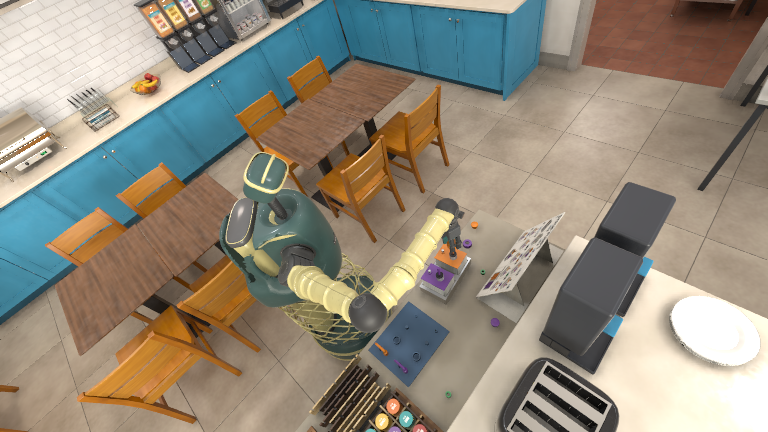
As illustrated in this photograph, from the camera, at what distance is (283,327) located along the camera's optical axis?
251.5 centimetres

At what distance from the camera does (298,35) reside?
408.4 centimetres

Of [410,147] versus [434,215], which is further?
[410,147]

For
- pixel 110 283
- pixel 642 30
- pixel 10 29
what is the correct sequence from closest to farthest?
pixel 110 283
pixel 10 29
pixel 642 30

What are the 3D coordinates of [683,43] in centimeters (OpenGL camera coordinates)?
(306.1, 176.3, -342.9)

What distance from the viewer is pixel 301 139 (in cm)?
260.8

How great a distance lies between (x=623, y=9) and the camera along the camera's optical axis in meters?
4.056

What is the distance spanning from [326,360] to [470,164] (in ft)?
6.706

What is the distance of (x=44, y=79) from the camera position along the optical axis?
313.9 cm

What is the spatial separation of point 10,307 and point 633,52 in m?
6.668

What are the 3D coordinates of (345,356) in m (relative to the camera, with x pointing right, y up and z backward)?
(-0.248, -0.907, -2.165)

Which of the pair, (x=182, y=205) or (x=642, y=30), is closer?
(x=182, y=205)

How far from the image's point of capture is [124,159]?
3.321 meters

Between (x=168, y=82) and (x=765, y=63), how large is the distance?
5.325 m

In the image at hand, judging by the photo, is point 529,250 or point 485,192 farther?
point 485,192

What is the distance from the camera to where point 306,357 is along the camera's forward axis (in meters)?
2.334

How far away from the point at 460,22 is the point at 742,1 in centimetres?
284.9

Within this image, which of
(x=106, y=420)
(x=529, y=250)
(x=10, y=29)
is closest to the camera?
(x=529, y=250)

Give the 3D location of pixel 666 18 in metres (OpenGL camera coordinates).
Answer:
(3.158, 2.208, -3.750)

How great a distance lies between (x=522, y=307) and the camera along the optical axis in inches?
55.93

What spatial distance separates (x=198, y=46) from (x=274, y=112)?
4.851ft

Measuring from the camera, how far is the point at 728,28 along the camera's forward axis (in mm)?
3411

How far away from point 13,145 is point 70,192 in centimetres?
52.1
